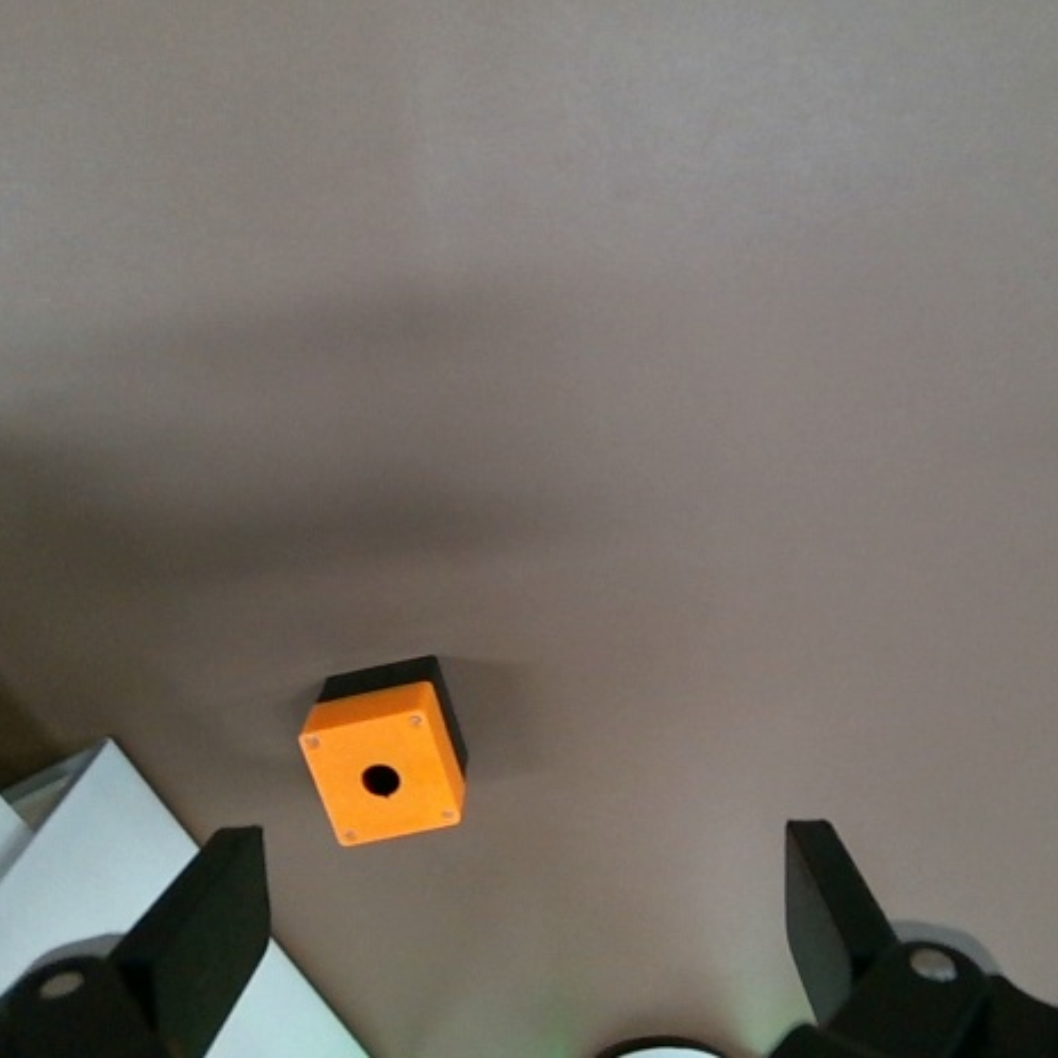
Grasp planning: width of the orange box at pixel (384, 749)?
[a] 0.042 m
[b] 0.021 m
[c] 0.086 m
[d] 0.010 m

c

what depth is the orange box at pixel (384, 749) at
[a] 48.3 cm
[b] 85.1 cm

a

